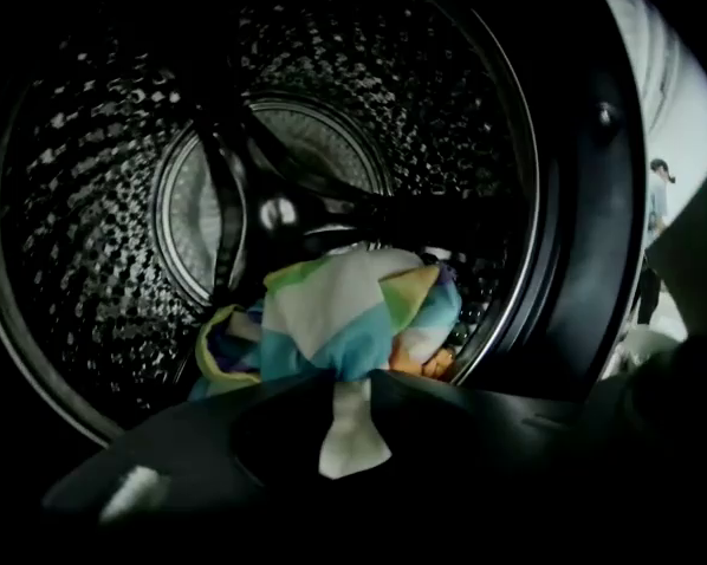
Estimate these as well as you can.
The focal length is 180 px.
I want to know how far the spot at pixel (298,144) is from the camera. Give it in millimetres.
309 mm.
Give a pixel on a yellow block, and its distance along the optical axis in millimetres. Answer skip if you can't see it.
skip
